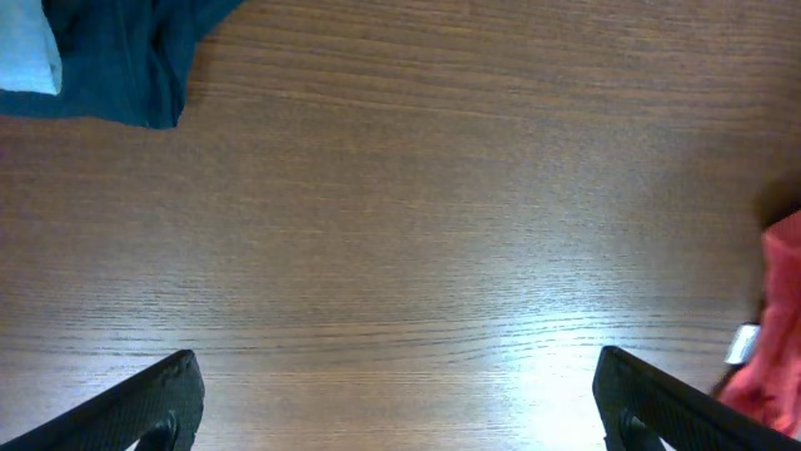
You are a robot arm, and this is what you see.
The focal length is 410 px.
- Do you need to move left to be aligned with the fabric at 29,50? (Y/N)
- Y
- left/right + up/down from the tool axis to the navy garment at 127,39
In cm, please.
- left 11.7 centimeters and up 6.8 centimeters
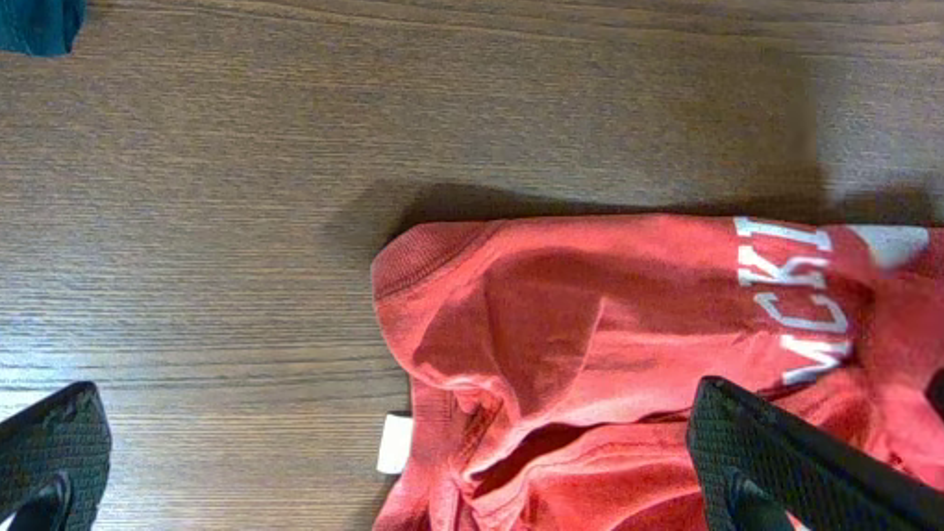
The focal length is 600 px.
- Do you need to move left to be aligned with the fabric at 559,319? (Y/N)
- N
